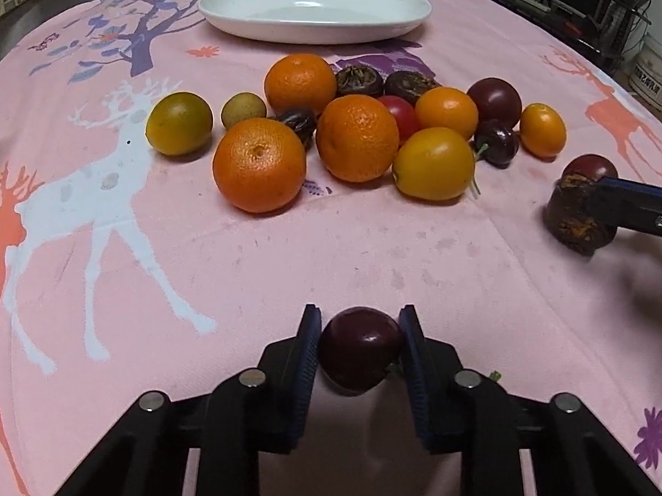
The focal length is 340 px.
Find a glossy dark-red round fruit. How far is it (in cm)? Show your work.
Position in the image: (361, 341)
Opposite edges: (327, 324), (387, 369)
Size in the image = sqrt((387 - 327)^2 + (369 - 324)^2) = 75 px
Physical size: about 2.5 cm
Depth = focal length * physical size / size in the image = 340 * 2.5 / 75 = 11.3 cm
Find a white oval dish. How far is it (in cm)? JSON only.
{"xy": [301, 7], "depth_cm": 33.4}
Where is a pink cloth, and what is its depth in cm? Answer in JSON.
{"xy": [132, 284], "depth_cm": 12.4}
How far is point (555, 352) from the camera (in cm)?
12.1
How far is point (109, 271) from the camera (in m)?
0.12
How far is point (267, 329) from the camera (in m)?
0.12
